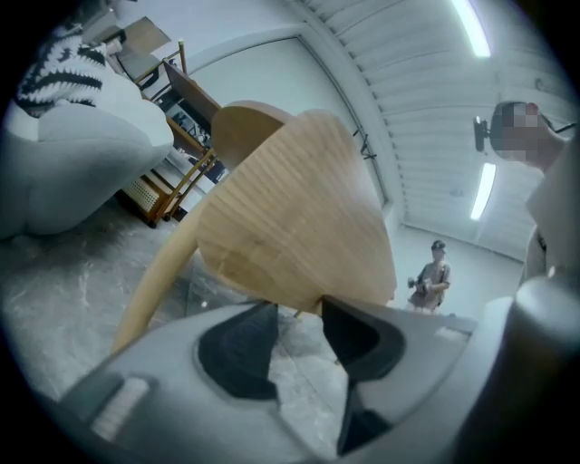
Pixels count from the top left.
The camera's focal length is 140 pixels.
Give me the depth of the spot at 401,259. About 111.9 in.
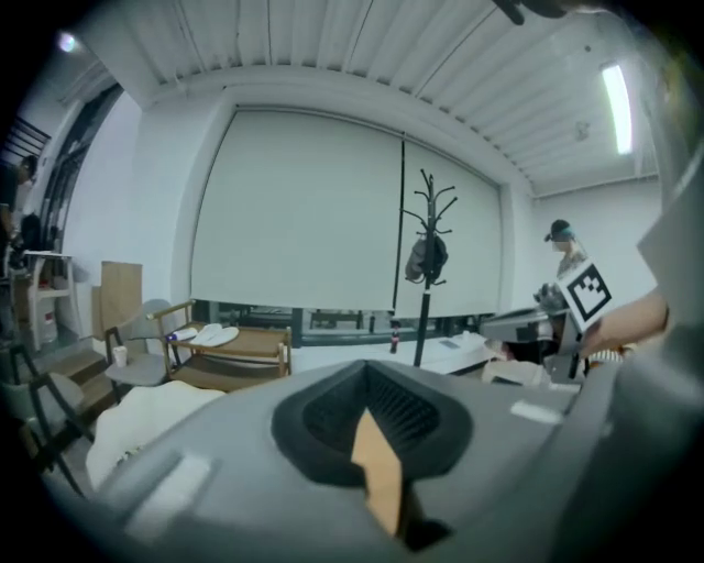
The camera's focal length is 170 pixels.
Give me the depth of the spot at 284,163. About 46.2 in.
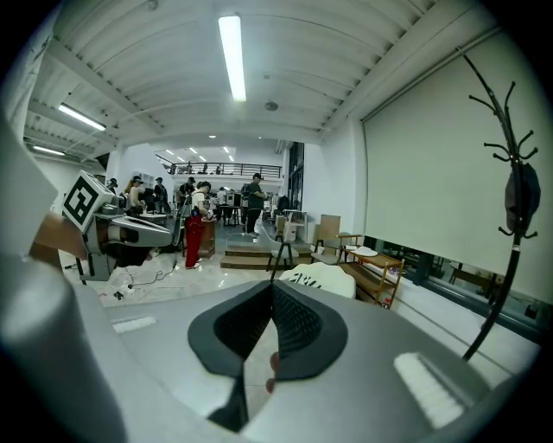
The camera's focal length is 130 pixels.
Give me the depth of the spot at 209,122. About 94.7 in.
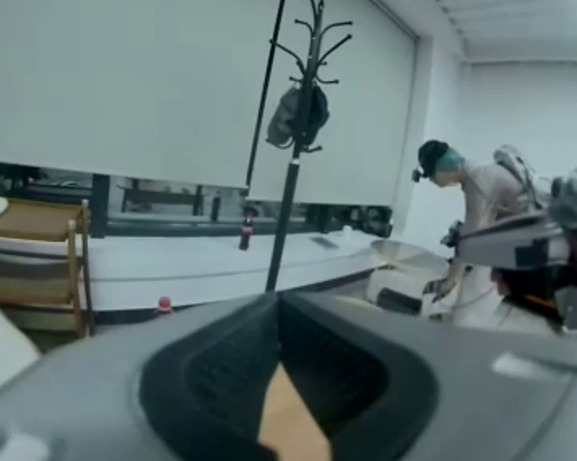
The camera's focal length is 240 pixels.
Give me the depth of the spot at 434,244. About 126.7 in.
